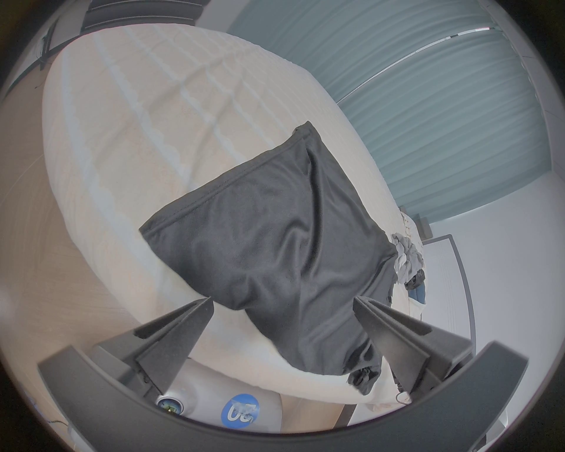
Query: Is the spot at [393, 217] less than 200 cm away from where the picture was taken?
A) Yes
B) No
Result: A) Yes
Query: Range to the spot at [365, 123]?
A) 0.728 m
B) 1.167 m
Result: B) 1.167 m
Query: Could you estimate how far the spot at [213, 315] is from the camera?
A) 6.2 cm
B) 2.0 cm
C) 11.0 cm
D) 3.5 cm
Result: C) 11.0 cm
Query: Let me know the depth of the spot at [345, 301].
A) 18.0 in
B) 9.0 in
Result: B) 9.0 in
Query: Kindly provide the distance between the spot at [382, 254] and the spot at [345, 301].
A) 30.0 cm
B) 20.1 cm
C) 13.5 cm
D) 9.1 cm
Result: A) 30.0 cm
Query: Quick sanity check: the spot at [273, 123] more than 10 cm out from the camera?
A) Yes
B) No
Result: A) Yes
